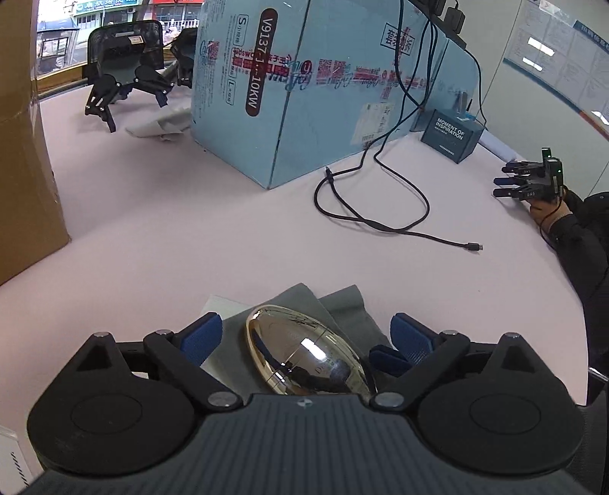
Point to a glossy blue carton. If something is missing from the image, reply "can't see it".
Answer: column 305, row 95
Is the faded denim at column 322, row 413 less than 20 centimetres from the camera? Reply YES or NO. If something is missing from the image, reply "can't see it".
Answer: can't see it
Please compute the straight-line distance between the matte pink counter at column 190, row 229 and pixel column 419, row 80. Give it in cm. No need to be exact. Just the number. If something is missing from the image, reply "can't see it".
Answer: 52
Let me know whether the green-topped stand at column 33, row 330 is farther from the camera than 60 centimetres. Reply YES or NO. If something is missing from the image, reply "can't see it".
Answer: can't see it
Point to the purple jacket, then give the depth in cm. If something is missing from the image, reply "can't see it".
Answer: can't see it
